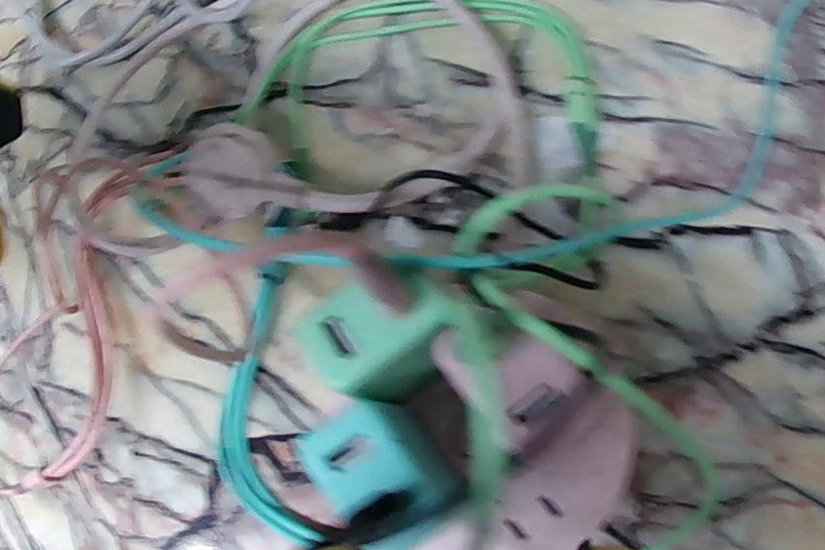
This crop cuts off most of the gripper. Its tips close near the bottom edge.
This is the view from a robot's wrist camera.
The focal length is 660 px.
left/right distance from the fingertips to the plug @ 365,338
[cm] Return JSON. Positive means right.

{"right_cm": -3.2}

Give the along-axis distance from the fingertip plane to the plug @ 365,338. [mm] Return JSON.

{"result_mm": 74}

